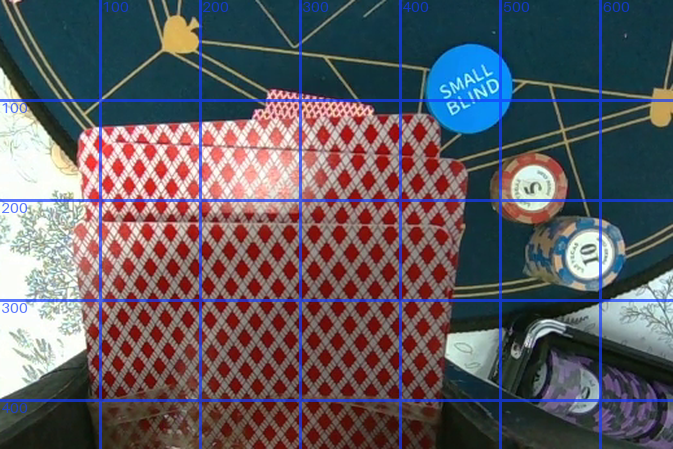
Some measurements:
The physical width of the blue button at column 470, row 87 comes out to 5 cm.
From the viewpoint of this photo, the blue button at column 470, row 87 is 32 cm away.
